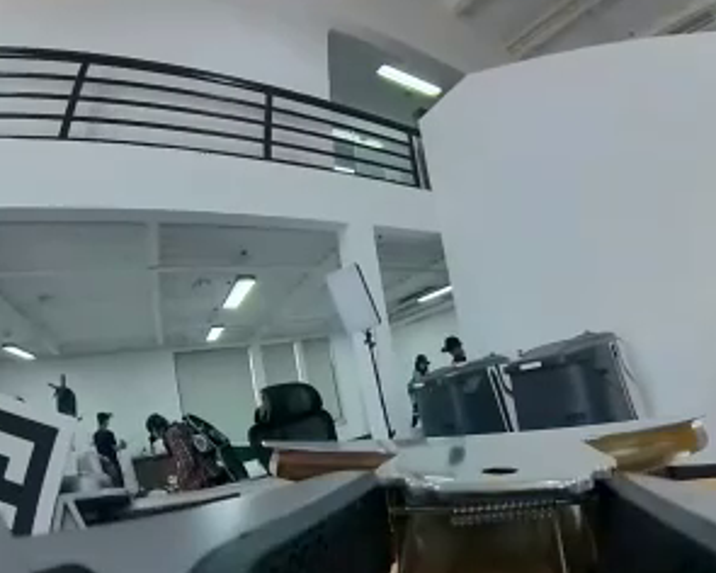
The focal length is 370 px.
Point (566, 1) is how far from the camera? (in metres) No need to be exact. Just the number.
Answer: 4.41
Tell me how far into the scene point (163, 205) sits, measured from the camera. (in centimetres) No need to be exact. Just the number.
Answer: 262
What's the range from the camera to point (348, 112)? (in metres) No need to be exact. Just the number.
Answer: 3.66
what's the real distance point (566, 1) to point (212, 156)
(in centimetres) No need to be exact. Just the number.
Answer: 579
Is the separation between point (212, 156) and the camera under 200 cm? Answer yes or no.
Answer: No.
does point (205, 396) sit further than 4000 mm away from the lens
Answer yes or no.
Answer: Yes.
